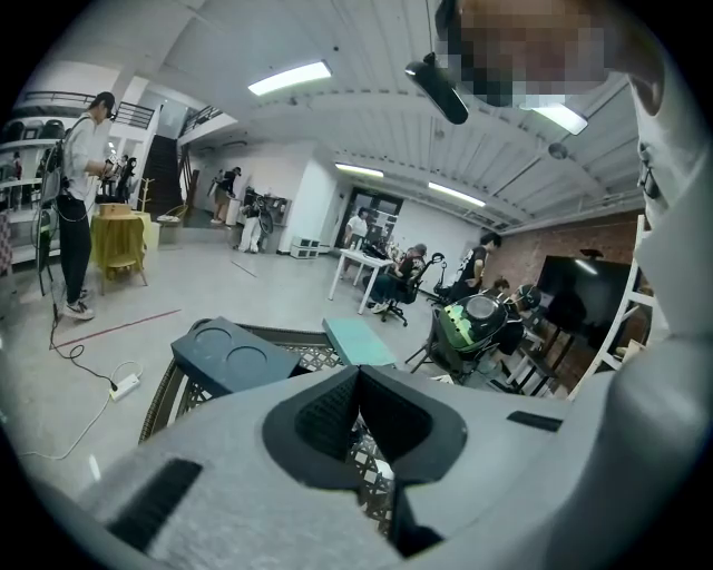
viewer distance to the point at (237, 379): 250 mm
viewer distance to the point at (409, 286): 2363 mm
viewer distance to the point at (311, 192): 3890 mm
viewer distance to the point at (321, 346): 539 mm
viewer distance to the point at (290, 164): 3431 mm
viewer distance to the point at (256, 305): 1711 mm
